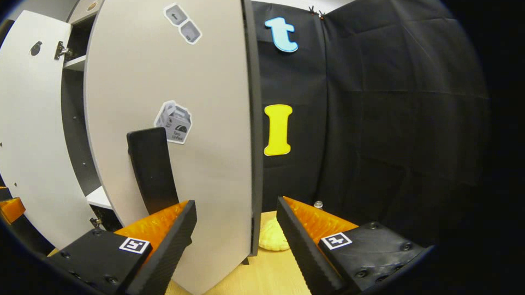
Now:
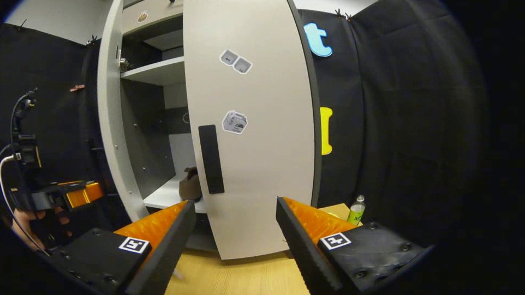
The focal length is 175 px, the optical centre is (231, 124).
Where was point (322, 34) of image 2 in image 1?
[290, 29]
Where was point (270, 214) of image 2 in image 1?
[204, 222]
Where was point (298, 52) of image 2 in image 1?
[240, 38]
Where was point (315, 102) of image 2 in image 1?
[254, 97]
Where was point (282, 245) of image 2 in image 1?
[226, 253]
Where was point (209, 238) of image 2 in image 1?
hidden
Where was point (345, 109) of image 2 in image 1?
[306, 108]
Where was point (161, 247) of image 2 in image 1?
on the gripper
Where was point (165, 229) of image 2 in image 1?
on the gripper
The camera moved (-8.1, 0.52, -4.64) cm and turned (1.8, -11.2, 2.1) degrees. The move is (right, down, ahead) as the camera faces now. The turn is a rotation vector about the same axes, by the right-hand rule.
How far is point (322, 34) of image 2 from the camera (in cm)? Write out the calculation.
In image 1: (290, 29)
Lens distortion: too large to triangulate
Depth ≈ 90.5 cm
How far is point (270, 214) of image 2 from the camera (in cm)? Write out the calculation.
In image 1: (204, 222)
Lens distortion: too large to triangulate
Depth ≈ 36.5 cm
